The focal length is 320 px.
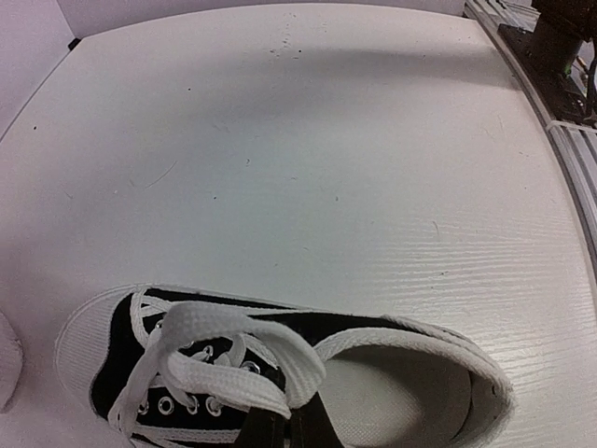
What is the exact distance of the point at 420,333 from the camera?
111mm

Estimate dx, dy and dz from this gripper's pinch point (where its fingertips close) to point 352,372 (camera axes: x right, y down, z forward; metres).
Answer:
(0.029, 0.022, 0.044)

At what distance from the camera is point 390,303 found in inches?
7.30

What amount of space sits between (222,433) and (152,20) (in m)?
0.627

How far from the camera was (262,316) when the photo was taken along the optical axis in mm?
138

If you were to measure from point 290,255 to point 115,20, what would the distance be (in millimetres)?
590

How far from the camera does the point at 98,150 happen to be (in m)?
0.280

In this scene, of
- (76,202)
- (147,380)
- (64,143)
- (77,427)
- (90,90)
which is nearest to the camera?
(147,380)

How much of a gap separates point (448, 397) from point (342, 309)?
0.272ft

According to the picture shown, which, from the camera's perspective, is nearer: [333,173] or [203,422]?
[203,422]

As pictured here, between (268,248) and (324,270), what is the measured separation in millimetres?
40

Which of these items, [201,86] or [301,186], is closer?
[301,186]

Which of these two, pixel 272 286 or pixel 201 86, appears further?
pixel 201 86

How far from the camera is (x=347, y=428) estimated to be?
12.6cm

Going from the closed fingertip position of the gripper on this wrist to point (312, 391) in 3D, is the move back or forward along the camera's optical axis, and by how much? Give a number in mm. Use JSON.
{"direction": "back", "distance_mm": 17}

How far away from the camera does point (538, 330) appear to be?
0.161m

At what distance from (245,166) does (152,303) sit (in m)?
0.134

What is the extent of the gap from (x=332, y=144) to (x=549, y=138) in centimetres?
23.2

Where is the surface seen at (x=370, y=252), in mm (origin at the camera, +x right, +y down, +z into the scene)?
(53, 23, 204)

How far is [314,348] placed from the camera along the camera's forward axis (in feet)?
0.362

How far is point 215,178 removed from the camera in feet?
0.806

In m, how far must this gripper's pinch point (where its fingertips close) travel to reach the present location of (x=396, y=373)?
0.068

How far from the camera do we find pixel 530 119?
25.9 centimetres

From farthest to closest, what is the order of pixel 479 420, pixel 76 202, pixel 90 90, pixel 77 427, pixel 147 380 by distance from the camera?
pixel 90 90, pixel 76 202, pixel 77 427, pixel 147 380, pixel 479 420

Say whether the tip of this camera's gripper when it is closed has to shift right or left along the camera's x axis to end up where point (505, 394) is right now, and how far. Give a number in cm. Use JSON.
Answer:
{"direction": "right", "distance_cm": 7.1}

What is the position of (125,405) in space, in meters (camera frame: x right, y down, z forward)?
(-0.080, 0.091, 0.122)

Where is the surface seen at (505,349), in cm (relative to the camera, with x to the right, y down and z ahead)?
(13.7, 8.4, 16.0)
